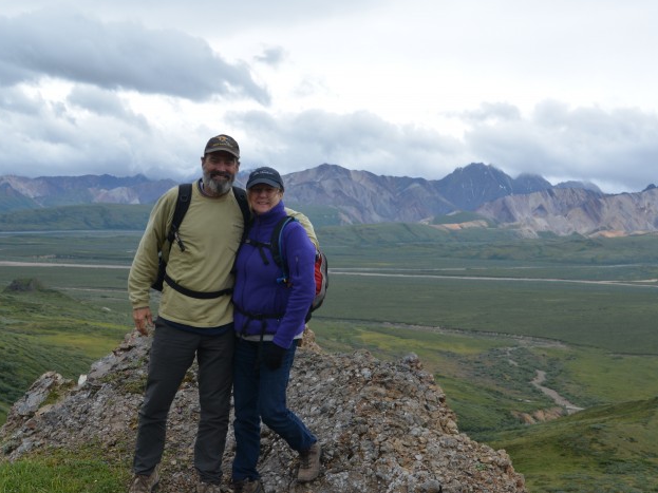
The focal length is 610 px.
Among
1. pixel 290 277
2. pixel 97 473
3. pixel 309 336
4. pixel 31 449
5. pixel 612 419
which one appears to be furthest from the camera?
pixel 612 419

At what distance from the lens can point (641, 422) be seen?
176ft

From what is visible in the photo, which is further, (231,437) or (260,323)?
(231,437)

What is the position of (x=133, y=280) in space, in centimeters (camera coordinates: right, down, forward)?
(-264, 47, 828)

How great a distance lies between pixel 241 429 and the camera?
8761 millimetres

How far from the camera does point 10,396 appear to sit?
5599 centimetres

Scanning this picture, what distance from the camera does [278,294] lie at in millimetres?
8063

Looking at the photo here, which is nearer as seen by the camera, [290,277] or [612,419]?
[290,277]

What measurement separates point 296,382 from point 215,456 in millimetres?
4001

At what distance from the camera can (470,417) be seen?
6308cm

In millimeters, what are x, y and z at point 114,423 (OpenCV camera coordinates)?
(-4085, 3394, 11586)

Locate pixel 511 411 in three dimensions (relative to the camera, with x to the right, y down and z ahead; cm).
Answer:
(2119, 1920, 7072)

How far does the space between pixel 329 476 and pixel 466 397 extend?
226ft

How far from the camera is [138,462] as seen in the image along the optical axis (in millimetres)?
8744

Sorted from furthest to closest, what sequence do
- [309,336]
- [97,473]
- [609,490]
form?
1. [609,490]
2. [309,336]
3. [97,473]

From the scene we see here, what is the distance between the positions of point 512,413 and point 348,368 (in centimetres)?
6355

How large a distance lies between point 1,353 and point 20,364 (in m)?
3.37

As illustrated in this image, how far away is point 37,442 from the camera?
38.2 feet

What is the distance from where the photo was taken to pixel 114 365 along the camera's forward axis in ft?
48.1

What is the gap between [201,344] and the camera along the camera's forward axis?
27.4 feet

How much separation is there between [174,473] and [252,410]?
201cm

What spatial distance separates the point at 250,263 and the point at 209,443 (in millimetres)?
2769

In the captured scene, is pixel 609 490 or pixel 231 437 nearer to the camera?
pixel 231 437
